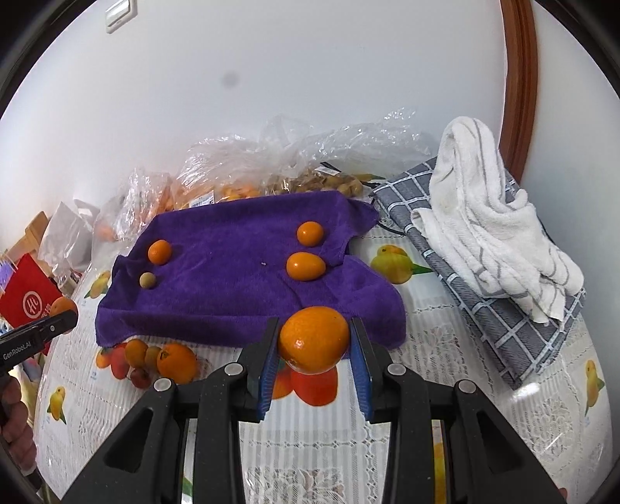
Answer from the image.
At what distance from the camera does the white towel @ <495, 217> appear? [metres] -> 0.185 m
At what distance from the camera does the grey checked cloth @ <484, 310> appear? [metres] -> 0.185 m
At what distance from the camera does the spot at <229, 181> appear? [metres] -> 0.382 m
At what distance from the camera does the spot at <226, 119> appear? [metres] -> 0.364 m
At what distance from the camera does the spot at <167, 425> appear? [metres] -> 0.046 m
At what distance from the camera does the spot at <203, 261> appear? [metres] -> 0.305 m
